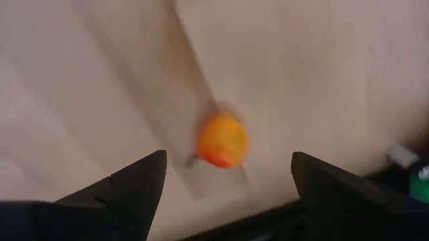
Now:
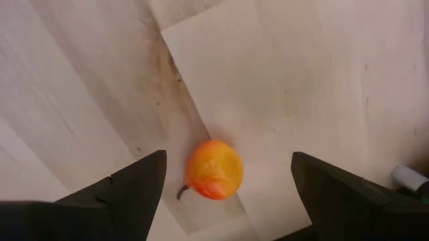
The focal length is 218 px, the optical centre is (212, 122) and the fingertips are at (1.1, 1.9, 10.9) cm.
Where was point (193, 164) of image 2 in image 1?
[203, 138]
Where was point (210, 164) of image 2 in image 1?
[219, 139]
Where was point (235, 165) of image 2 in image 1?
[242, 137]
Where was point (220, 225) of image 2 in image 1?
[225, 193]
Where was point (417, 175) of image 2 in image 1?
[411, 154]
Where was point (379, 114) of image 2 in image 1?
[381, 96]
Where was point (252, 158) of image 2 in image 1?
[257, 131]
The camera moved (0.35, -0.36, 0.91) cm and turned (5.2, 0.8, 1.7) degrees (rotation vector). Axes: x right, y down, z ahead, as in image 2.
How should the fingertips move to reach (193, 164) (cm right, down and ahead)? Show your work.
In image 1: (203, 138)
Lens distortion: small
Corrected for the turn = (203, 138) rotated by (-5.2, -0.8, -1.7) degrees = (201, 158)
Shift in x = 201 − 193 = 8 px, too small to triangulate
Depth ≈ 12.0 cm
Right of the camera = (x − centre x) × depth ÷ focal length = (193 − 212) × 12.0 ÷ 218 = -1.0 cm
Down from the camera = (y − centre y) × depth ÷ focal length = (164 − 122) × 12.0 ÷ 218 = 2.3 cm
From the fingertips = (right, down, depth) − fingertips = (-1.0, 2.3, 12.0) − (1.1, 1.9, 10.9) = (-2.1, 0.4, 1.1) cm
Between the fingers? maybe
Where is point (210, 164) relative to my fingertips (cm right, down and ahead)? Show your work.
In image 1: (219, 139)
Lens distortion: small
Corrected for the turn = (219, 139) rotated by (-5.2, -0.8, -1.7) degrees = (217, 159)
Shift in x = 217 − 210 = 7 px, too small to triangulate
Depth ≈ 11.5 cm
Right of the camera = (x − centre x) × depth ÷ focal length = (210 − 212) × 11.5 ÷ 218 = -0.1 cm
Down from the camera = (y − centre y) × depth ÷ focal length = (164 − 122) × 11.5 ÷ 218 = 2.2 cm
From the fingertips = (right, down, depth) − fingertips = (-0.1, 2.2, 11.5) − (1.1, 1.9, 10.9) = (-1.2, 0.3, 0.6) cm
Between the fingers? yes
